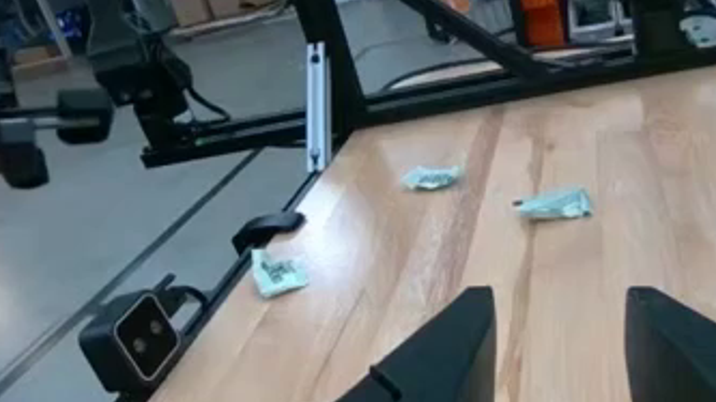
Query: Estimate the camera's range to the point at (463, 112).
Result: 2.5 ft
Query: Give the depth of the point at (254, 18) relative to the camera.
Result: 15.8 ft
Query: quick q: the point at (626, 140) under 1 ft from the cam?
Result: No
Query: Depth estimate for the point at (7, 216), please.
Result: 12.5 ft
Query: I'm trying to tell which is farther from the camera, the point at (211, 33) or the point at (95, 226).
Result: The point at (211, 33)
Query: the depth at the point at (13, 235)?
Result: 11.6 ft
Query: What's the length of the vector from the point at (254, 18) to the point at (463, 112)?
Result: 14.1 ft
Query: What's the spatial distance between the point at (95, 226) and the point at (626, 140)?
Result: 10.0 ft
